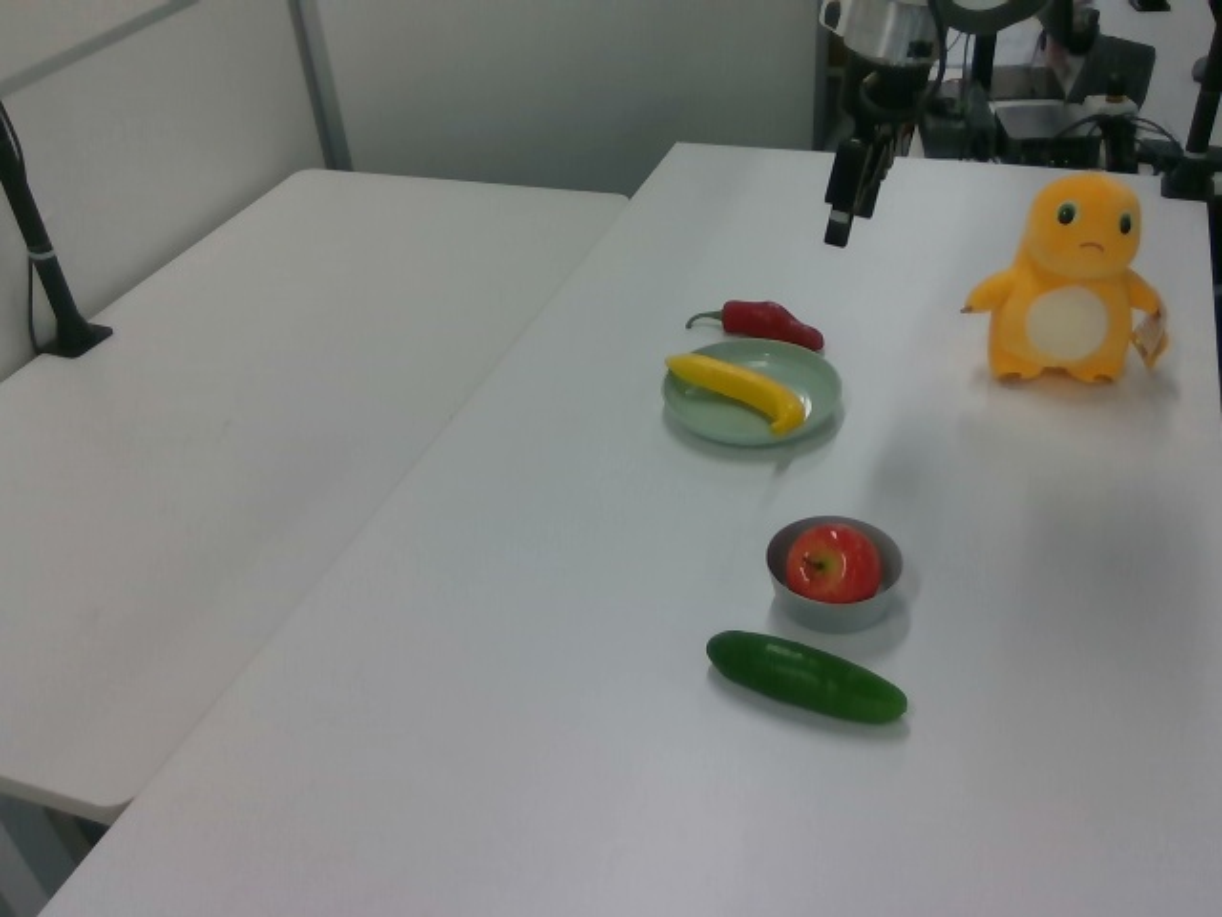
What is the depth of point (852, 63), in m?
1.041
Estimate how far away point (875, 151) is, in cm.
107.4
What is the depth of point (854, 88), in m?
1.042
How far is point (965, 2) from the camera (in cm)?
87.7
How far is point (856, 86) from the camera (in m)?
1.040
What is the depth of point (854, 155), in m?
1.034
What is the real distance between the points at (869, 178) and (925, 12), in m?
0.149
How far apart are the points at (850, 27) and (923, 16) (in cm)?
6.5
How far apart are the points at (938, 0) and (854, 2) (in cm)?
13.6
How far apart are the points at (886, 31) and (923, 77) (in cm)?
6.1
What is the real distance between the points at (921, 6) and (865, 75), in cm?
7.1
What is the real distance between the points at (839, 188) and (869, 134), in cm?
5.4
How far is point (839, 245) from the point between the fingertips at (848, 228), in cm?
5.0
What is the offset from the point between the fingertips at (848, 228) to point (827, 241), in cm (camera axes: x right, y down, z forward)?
-2.7, 2.0, -3.7
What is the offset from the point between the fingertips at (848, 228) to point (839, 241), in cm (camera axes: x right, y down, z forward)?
-1.9, 2.2, -4.8
